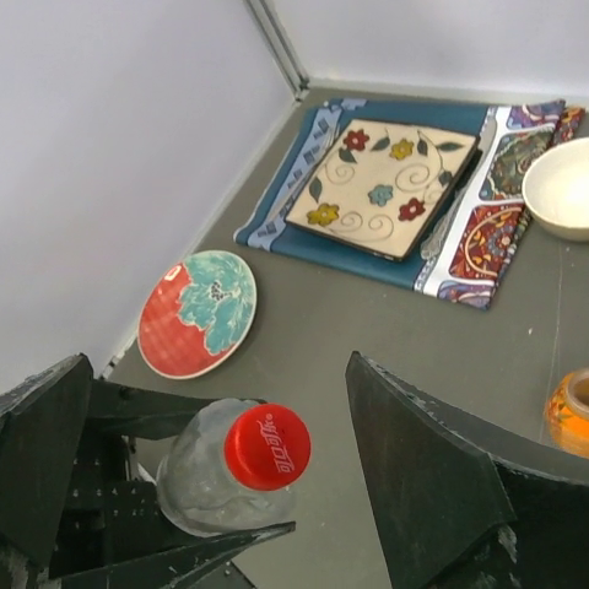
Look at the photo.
Where is the red cap at <268, 442> relative to the short orange bottle in the image, left or right?
left
Is the gripper's fingertip position past the short orange bottle after moving 0.2 m forward? Reply YES or NO.
YES
What is the depth of the red cap at <268, 442> relative to the short orange bottle, as seen from the camera: closer or farther?
closer
